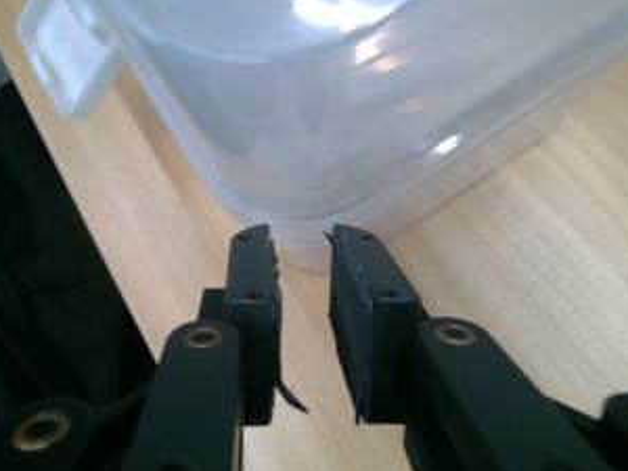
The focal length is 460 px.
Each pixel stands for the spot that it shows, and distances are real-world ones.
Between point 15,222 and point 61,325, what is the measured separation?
0.084 metres

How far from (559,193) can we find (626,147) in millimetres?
41

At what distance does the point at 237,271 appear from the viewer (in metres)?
0.088

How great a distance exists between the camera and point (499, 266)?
238mm

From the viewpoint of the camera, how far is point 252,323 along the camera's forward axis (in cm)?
7.8

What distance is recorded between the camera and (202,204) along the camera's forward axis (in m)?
0.256

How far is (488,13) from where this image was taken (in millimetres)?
272

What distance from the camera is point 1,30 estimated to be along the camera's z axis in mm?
300

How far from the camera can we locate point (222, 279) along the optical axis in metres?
0.244

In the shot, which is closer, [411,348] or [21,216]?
[411,348]

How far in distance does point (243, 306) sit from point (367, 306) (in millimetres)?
21

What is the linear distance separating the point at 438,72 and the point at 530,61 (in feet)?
0.459

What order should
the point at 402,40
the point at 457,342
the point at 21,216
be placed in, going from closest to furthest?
the point at 457,342, the point at 402,40, the point at 21,216

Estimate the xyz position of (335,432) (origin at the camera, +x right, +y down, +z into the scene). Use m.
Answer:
(0.010, 0.096, 0.223)

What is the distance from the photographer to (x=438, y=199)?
242mm

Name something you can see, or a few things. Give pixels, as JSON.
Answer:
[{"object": "clear lidded plastic box", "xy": [405, 95]}]

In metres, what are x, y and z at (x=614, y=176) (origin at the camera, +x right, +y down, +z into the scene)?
(0.149, -0.029, 0.245)

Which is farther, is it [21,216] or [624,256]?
[21,216]
